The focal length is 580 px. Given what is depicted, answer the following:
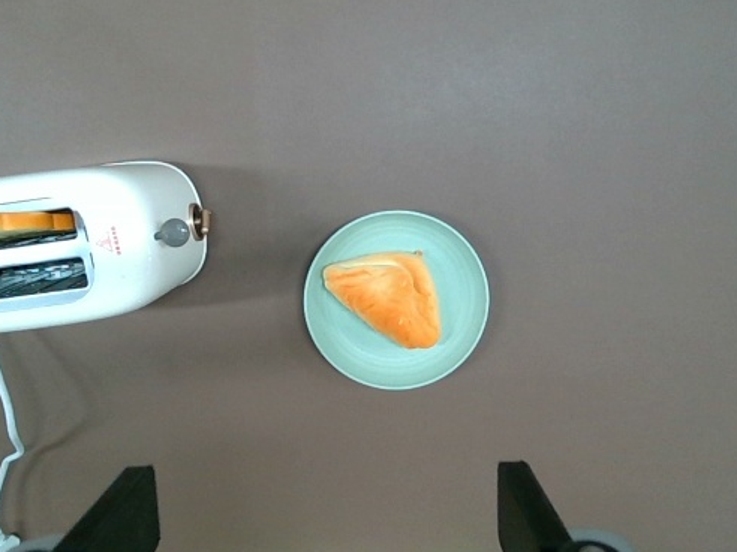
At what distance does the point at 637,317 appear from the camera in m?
0.65

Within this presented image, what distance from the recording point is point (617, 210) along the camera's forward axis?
2.062 feet

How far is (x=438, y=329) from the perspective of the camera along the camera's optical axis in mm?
635

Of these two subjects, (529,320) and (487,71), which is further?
(529,320)

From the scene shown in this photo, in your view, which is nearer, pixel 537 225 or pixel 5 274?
pixel 5 274

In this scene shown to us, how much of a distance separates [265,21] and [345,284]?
11.28 inches

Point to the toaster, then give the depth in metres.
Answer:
(129, 267), 0.477 metres

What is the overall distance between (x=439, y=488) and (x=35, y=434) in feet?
1.59

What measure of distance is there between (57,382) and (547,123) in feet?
2.05

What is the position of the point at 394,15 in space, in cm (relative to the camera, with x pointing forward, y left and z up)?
(58.9, -2.7, 27.0)

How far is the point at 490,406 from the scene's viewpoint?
2.214 ft

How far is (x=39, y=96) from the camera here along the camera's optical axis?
0.61 meters

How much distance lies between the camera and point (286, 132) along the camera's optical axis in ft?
2.01

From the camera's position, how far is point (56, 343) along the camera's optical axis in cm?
66.1

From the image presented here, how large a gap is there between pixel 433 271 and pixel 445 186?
9.4cm

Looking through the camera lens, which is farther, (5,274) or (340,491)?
(340,491)

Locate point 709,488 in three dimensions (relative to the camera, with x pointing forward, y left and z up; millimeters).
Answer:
(696, -411, -257)

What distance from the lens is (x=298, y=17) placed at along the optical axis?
1.933 feet
